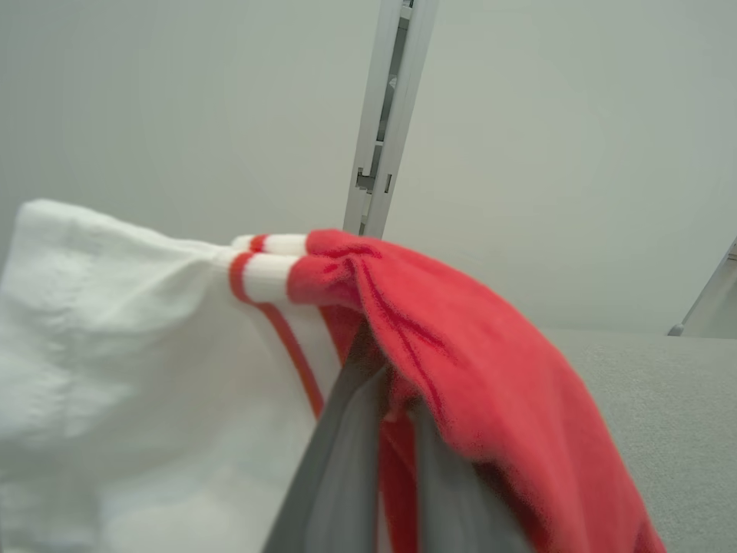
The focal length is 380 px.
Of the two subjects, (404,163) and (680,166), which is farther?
(680,166)

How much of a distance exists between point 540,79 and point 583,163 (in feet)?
0.668

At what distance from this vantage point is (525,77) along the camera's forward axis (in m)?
0.647

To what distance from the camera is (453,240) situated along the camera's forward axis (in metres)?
0.779

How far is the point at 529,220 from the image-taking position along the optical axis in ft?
2.578

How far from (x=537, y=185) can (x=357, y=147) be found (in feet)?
1.234

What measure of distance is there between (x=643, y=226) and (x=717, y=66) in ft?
1.140

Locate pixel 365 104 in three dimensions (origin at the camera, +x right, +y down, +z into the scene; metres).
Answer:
(-0.005, -0.288, 0.630)

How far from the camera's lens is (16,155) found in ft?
1.848

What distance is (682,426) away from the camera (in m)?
0.412

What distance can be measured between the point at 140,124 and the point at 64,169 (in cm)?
14.1

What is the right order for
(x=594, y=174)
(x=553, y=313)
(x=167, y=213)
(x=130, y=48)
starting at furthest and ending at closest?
(x=553, y=313) → (x=594, y=174) → (x=167, y=213) → (x=130, y=48)

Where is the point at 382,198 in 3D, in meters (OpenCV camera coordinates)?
(0.028, -0.148, 0.713)

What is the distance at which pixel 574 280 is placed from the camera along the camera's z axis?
891 millimetres

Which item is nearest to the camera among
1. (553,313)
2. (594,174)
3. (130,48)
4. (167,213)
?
(130,48)

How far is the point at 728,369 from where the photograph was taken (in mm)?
556

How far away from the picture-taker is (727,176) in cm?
82.9

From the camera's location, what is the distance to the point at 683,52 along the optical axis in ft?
2.193

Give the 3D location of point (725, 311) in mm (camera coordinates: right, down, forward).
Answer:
(2033, 199, 2002)

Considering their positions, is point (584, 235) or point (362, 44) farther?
point (584, 235)

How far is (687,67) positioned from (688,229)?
0.391 meters

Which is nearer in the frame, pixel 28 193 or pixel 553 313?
pixel 28 193

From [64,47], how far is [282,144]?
31.5 centimetres
